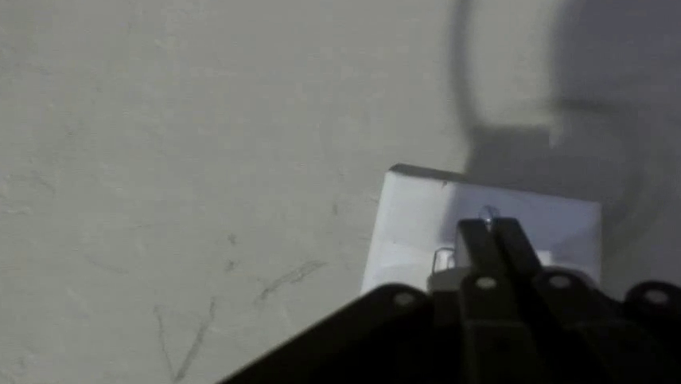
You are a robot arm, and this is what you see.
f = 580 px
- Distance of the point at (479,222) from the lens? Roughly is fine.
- 6 inches.
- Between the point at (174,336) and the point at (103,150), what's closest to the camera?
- The point at (174,336).
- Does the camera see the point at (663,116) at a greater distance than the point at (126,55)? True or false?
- False.
